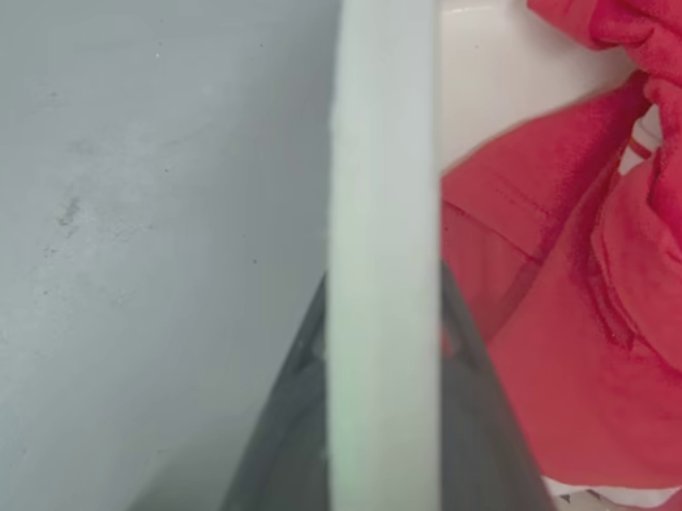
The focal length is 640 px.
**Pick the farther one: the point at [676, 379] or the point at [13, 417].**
The point at [13, 417] is further away.

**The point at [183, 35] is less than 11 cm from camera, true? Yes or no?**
No

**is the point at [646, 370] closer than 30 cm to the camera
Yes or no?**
Yes

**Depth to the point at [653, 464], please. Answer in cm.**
Its depth is about 21.3 cm.

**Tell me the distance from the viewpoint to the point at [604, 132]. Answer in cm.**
Estimated at 23.5 cm.

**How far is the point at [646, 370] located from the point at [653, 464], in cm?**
My estimate is 3.3 cm.

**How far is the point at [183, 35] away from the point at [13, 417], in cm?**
Around 16.3 cm.

